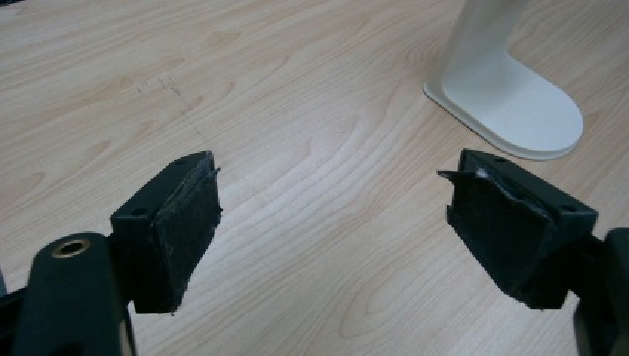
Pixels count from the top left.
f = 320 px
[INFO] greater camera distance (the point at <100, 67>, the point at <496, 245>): the point at <100, 67>
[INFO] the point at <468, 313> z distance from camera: 202 mm
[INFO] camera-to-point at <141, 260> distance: 71 mm
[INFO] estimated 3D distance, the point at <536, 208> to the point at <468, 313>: 159 mm
